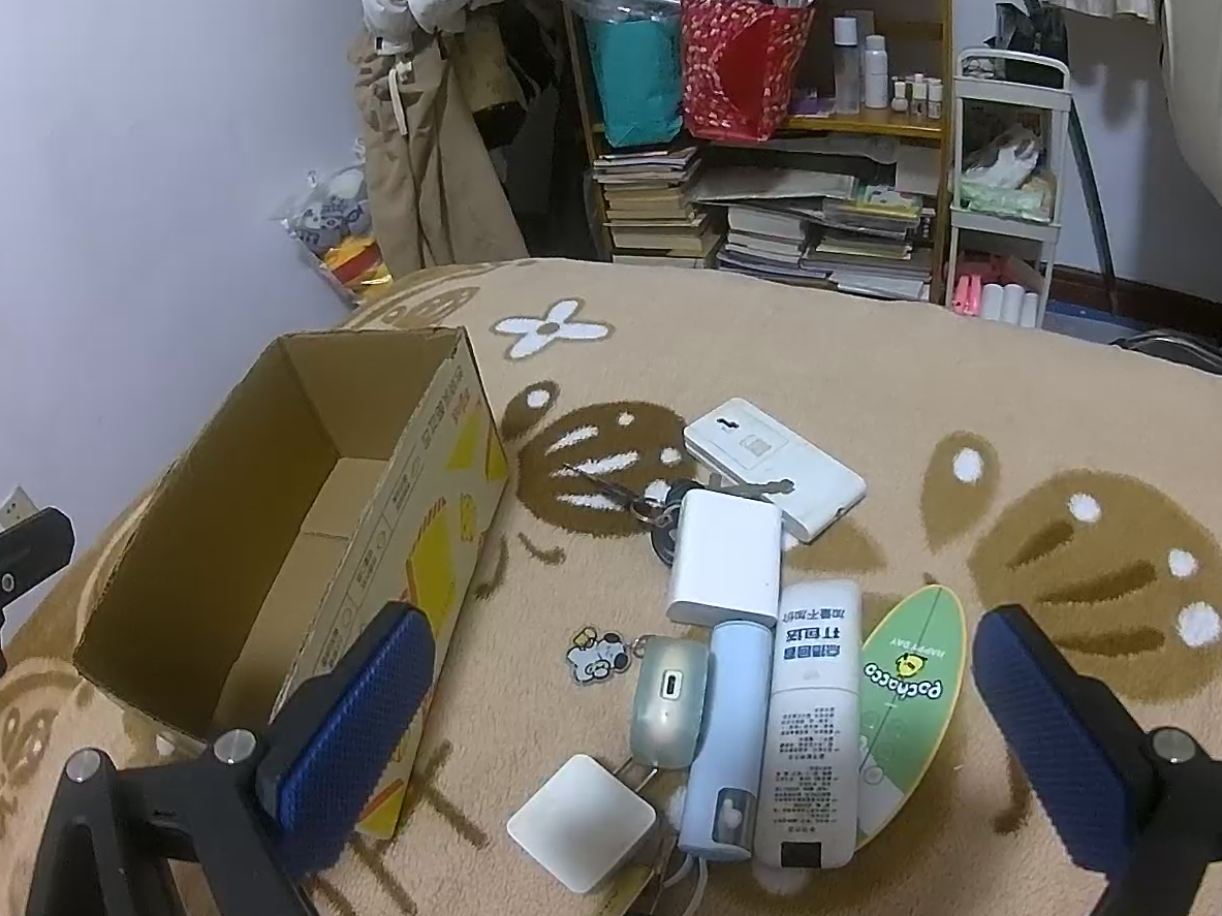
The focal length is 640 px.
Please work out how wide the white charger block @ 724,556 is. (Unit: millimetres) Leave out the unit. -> 52
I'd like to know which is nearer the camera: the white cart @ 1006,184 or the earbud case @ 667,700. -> earbud case
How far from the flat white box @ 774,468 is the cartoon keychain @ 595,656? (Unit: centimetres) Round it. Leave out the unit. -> 14
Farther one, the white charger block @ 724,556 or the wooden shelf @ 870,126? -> wooden shelf
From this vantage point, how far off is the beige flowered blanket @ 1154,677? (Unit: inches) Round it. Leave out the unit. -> 9
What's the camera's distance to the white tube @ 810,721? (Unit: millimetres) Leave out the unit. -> 242
